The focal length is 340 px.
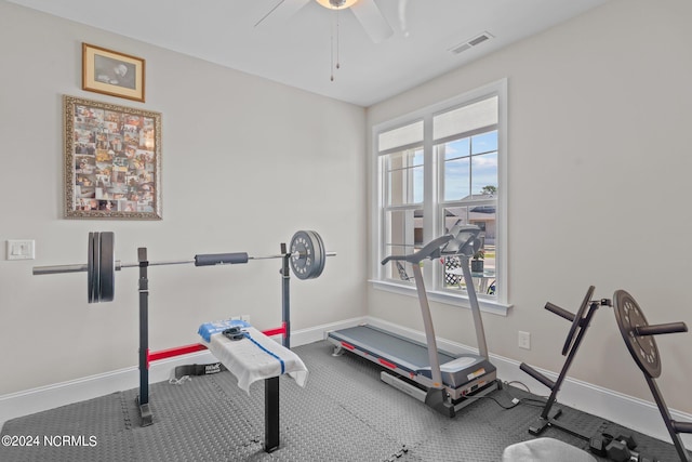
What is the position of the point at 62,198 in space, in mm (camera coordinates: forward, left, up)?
(2480, 2045, 234)

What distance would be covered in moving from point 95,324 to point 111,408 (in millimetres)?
624

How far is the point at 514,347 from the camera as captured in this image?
2832 millimetres

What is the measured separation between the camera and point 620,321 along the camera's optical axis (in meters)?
1.68

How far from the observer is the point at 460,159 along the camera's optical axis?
3.31m

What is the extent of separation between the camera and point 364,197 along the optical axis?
430cm

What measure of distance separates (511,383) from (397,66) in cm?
293

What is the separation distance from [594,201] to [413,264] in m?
1.31

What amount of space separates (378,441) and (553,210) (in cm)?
204

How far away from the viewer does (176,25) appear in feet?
8.39

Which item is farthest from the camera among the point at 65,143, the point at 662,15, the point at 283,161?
the point at 283,161

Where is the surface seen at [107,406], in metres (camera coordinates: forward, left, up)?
(2.46, 1.70, -1.25)

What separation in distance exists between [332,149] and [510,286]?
7.71ft

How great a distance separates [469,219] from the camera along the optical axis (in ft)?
10.7

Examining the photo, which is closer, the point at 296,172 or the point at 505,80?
the point at 505,80

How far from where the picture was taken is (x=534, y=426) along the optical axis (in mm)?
2199

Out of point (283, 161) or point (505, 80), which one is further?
point (283, 161)

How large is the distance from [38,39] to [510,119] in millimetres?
3551

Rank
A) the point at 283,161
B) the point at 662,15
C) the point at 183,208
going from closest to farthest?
1. the point at 662,15
2. the point at 183,208
3. the point at 283,161

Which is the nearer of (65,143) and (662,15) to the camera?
(662,15)

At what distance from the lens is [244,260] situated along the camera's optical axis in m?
2.70

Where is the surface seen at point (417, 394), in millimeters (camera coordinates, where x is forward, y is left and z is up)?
(2545, -532, -1207)

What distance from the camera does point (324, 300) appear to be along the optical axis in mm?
3918
